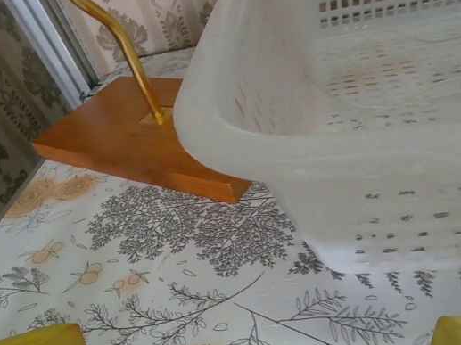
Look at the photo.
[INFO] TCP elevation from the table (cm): 6.2
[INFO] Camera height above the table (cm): 15.2
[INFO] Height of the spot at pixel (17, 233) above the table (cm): 0.0
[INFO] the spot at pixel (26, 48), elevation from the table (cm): 5.0
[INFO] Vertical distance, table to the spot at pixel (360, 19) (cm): 1.9
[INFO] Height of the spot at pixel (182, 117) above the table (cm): 10.6
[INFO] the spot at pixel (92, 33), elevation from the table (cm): 3.6
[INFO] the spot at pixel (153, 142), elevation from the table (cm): 1.6
